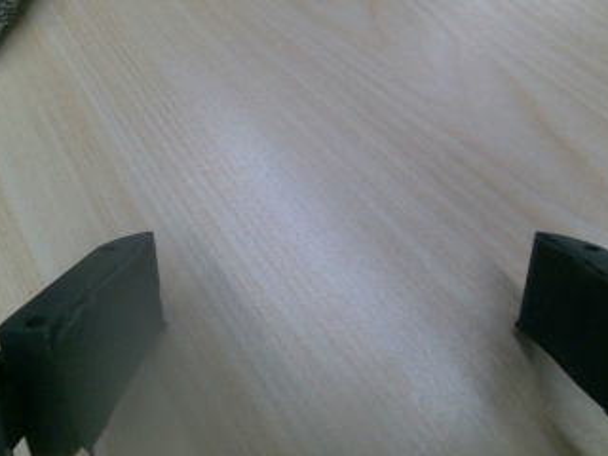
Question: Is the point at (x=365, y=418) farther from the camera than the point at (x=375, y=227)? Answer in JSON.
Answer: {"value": false}

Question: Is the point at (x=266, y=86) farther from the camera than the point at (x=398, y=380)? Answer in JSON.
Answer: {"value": true}

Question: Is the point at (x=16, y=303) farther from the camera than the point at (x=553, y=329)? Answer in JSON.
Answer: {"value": true}

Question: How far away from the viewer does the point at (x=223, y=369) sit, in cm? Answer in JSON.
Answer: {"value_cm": 10}

